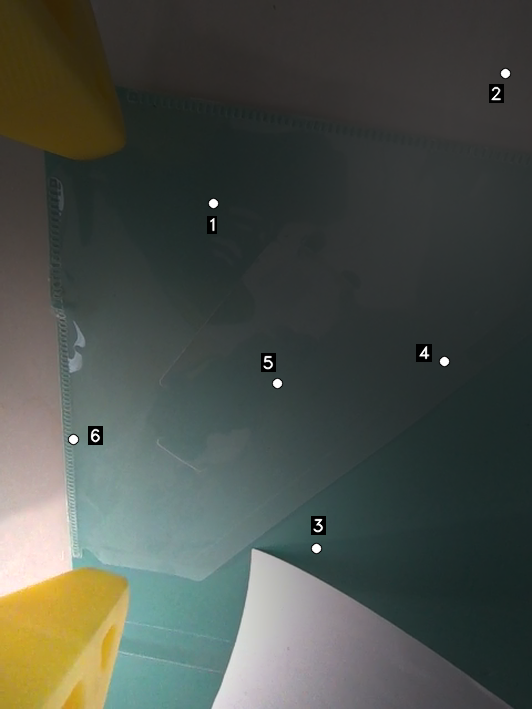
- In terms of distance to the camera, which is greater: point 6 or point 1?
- point 6
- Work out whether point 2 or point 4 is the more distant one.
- point 4
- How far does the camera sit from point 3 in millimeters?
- 184 mm
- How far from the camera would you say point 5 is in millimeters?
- 155 mm
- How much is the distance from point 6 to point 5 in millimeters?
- 89 mm
